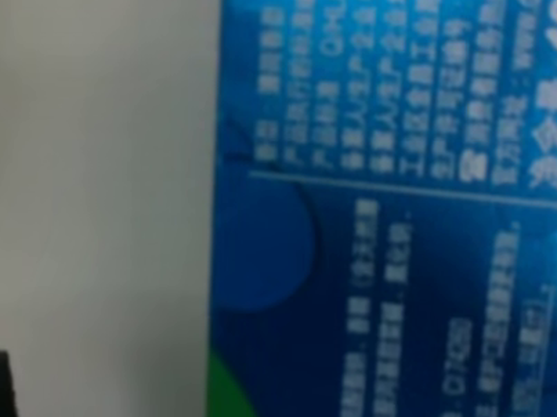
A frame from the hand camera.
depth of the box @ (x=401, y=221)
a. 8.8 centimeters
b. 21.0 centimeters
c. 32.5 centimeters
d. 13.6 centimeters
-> a
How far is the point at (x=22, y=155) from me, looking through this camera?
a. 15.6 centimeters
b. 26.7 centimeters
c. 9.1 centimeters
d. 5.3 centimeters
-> a
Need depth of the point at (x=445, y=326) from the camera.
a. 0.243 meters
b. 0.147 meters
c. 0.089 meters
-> c
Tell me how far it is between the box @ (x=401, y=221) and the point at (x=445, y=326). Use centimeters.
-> 1.2 centimeters
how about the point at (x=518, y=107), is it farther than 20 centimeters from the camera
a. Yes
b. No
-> b
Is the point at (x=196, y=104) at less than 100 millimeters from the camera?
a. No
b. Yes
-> a
